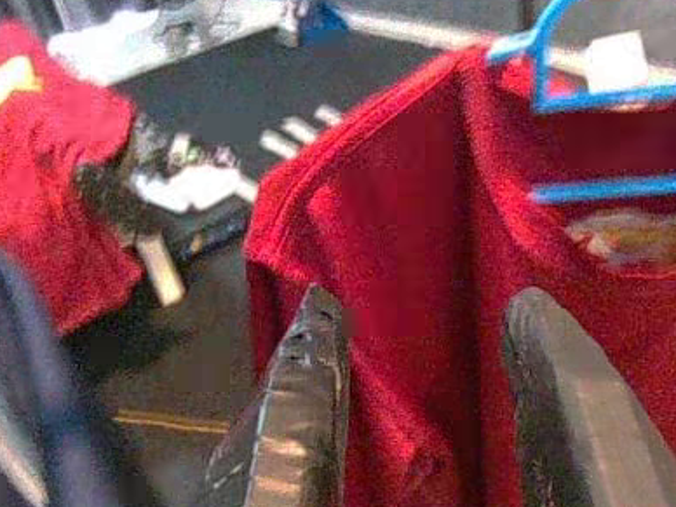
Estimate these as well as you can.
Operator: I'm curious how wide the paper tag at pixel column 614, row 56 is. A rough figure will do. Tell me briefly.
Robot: The paper tag at pixel column 614, row 56: about 29 millimetres.
